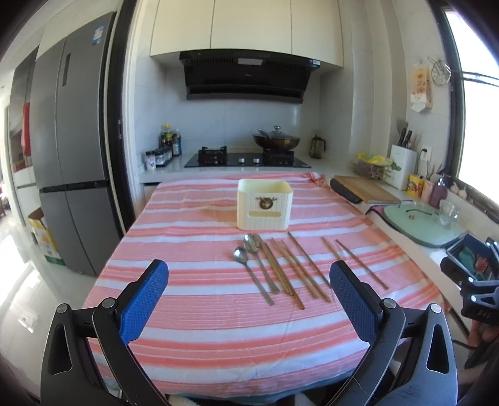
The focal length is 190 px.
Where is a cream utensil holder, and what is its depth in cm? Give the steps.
Pixel: (264, 200)
Edge pixels: (237, 204), (291, 204)
Apparent size = 291 - 237 = 54 px
Actual size ≈ 15.7 cm
Depth = focal length · actual size / apparent size = 190 · 15.7 / 54 = 55.2 cm
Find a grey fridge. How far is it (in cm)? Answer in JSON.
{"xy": [89, 221], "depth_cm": 93.3}
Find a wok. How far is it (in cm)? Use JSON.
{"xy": [276, 141], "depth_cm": 111.4}
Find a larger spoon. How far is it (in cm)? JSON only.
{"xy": [250, 243], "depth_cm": 50.2}
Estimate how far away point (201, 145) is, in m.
1.450
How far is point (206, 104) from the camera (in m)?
1.317
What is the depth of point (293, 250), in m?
0.501
